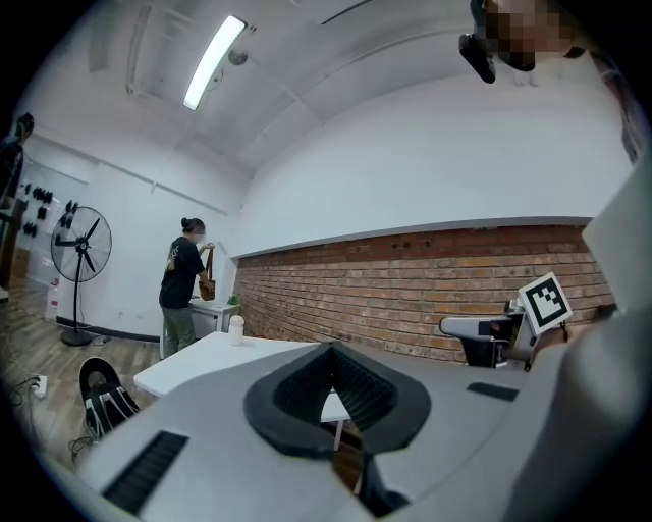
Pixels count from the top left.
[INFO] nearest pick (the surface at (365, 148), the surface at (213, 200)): The surface at (365, 148)
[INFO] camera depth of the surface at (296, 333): 1.17 meters
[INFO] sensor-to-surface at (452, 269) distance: 0.66 meters
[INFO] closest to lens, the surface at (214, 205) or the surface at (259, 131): The surface at (259, 131)
